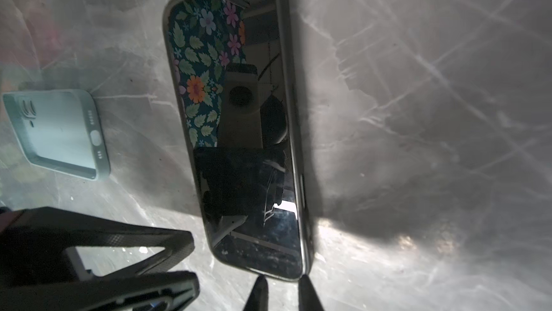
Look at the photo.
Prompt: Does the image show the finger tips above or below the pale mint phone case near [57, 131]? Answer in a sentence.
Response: The finger tips appear below the pale mint phone case near [57, 131] in the image.

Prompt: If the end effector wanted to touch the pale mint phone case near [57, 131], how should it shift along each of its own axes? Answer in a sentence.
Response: For the tool tip to get to the pale mint phone case, move it 221 millimetres left, 19 millimetres up and 145 millimetres forward.

